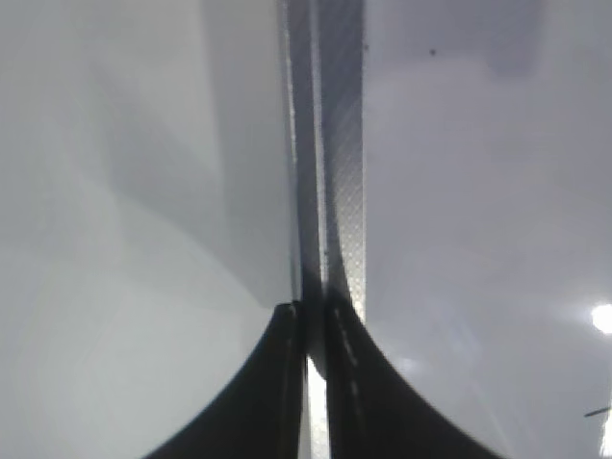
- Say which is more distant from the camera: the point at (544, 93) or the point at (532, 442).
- The point at (532, 442) is the more distant one.
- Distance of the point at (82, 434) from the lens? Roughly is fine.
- It's roughly 18 centimeters from the lens.
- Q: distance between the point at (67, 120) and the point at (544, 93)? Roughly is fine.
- About 14 centimeters.
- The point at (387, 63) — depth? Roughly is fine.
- The camera is 14 centimeters from the point at (387, 63).
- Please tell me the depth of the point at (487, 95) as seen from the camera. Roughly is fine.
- It's about 15 centimeters away.
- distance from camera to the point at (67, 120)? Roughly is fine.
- It's about 14 centimeters away.
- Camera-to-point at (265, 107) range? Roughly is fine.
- Roughly 14 centimeters.
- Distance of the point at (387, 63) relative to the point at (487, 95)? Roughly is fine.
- 3 centimeters or so.
